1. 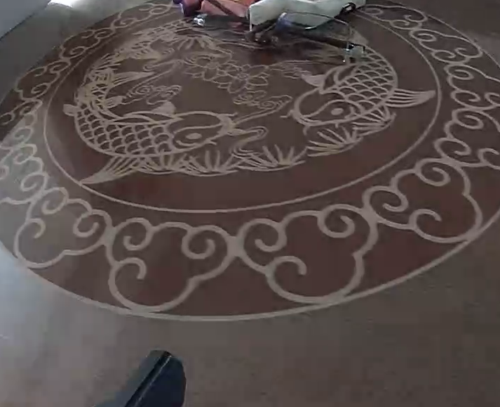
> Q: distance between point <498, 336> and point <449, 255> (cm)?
About 4.0 cm apart.
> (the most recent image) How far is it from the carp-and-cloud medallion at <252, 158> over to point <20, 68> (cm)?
roughly 25.5 cm
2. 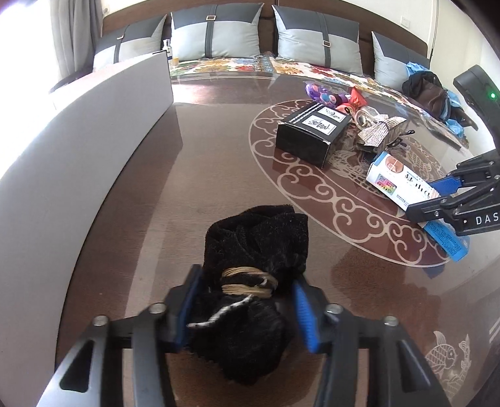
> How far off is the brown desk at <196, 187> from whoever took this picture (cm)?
Its depth is about 17.5 cm.
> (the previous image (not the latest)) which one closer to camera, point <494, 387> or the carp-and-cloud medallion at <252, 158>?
point <494, 387>
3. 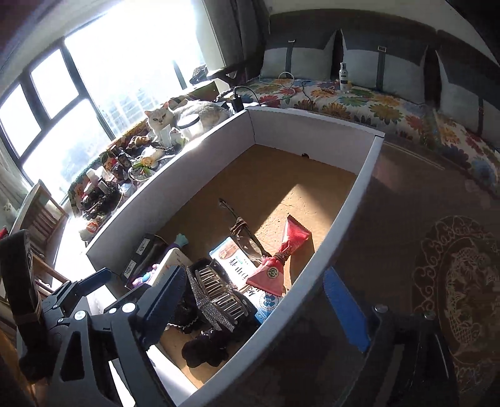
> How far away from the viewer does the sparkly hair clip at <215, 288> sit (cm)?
It's about 19.9 cm away.
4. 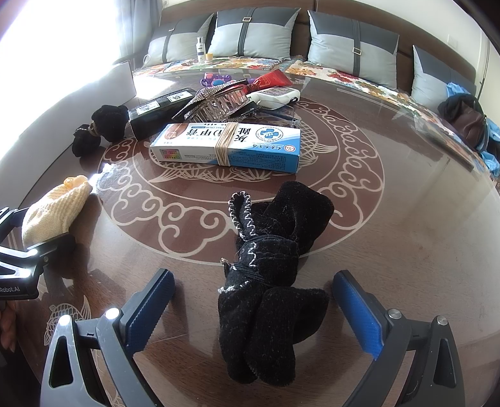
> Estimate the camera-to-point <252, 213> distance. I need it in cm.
Roughly 10.9 cm.
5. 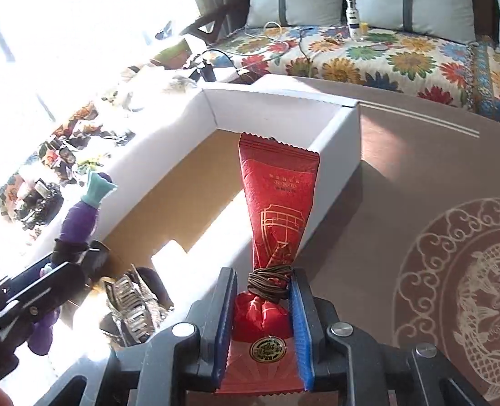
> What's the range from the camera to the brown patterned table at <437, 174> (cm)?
Its depth is about 33.5 cm.
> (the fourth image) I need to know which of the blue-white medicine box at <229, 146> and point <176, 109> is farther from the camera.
Point <176, 109> is farther.
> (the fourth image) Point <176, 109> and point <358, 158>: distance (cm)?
~23.0 cm
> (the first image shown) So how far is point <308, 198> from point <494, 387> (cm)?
Best guess: 10.9 cm.
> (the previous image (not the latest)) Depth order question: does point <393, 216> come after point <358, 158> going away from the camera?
nope
